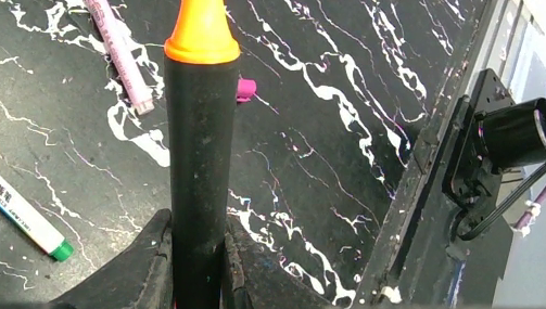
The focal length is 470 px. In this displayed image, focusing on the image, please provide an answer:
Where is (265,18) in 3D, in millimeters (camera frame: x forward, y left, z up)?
(356, 7, 101)

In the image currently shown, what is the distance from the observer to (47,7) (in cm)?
24.1

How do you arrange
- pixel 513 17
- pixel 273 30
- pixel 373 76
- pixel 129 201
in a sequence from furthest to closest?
pixel 513 17
pixel 373 76
pixel 273 30
pixel 129 201

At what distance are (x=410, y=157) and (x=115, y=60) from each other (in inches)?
11.19

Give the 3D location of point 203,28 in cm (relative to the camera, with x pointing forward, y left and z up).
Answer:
(9.6, 1.4, 2.6)

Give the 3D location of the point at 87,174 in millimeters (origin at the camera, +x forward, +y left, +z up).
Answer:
(234, 97, -10)

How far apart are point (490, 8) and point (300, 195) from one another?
45.0 centimetres

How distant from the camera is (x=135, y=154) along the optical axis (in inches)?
10.07

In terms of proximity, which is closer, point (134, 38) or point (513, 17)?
point (134, 38)

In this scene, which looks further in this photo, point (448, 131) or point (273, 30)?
point (448, 131)

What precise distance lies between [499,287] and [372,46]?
26.3 cm

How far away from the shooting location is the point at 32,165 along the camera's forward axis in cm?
21.6

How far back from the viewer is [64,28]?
0.804ft

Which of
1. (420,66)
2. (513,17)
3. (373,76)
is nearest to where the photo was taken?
(373,76)

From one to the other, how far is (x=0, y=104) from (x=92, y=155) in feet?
0.170

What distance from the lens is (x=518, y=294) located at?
50.3cm

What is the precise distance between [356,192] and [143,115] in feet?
0.607

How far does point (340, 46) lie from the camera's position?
1.343ft

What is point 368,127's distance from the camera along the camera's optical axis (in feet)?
1.339

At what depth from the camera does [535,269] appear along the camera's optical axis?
1.782 ft

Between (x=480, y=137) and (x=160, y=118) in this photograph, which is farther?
(x=480, y=137)

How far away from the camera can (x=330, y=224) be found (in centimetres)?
34.8

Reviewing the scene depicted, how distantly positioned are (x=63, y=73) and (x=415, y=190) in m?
0.313
